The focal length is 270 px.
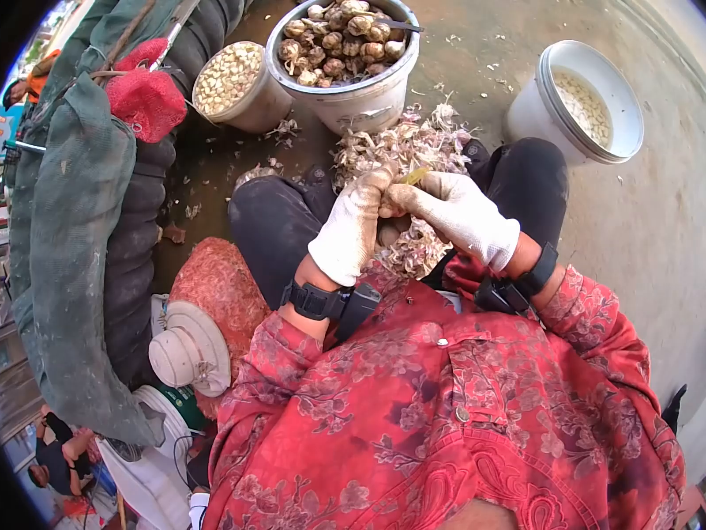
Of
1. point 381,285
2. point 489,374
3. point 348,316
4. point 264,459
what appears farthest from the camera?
point 381,285

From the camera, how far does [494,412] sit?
0.152m

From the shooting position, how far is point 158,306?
917 mm

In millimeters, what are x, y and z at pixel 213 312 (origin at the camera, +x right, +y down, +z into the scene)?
(-392, 131, 680)

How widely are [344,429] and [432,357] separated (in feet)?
0.327

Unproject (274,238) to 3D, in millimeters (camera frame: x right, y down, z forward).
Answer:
(-110, -37, 371)

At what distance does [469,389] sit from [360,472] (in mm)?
99

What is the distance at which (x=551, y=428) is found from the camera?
0.129 meters

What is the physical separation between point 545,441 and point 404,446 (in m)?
0.102

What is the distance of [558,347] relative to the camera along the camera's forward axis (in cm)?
22.2

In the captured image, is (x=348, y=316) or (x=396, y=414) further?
(x=348, y=316)

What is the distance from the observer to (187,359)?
59.1 cm

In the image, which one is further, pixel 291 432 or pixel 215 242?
pixel 215 242

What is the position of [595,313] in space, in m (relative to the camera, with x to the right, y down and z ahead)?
(0.254, 0.051, 0.198)

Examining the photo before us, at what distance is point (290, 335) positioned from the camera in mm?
283

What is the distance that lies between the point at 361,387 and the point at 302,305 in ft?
0.364

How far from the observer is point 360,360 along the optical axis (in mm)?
241

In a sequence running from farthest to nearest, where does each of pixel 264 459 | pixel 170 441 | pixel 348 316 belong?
pixel 170 441, pixel 348 316, pixel 264 459

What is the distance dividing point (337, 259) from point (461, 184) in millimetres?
144

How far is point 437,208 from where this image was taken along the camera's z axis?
0.779 ft

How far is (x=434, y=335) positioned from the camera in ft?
0.828

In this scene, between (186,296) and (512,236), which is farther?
(186,296)

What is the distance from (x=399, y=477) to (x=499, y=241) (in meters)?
0.218
